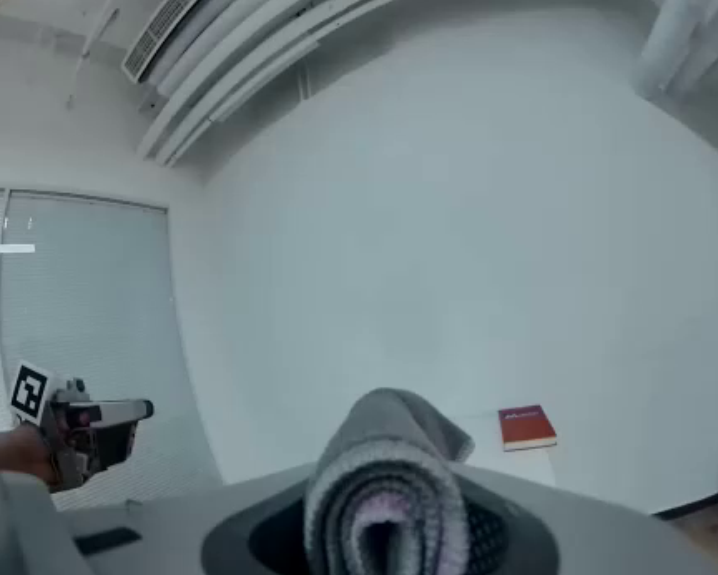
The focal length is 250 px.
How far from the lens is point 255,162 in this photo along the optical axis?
5.149 feet

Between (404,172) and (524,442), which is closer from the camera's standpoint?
(524,442)

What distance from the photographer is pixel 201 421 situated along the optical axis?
53.88 inches

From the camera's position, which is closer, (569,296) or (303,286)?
(569,296)

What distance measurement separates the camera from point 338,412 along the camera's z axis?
1193 mm

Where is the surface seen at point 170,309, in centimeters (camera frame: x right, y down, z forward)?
(-123.2, 10.2, 145.6)

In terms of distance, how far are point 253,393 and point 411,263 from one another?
1272 millimetres

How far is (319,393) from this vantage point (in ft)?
4.091

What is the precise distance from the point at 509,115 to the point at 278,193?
1.219 m

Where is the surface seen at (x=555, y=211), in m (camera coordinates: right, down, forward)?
(0.716, -0.312, 0.777)

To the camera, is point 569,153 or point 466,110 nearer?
point 569,153

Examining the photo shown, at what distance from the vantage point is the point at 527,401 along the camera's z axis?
30.56 inches

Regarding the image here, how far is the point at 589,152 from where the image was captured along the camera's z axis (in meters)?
0.711

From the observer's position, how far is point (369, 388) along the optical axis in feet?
3.651

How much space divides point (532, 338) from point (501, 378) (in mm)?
198

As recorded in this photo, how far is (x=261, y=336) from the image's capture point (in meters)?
1.449

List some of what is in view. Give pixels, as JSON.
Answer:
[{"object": "folded grey cloth", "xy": [388, 519]}]

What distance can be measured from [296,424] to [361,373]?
1.912 feet
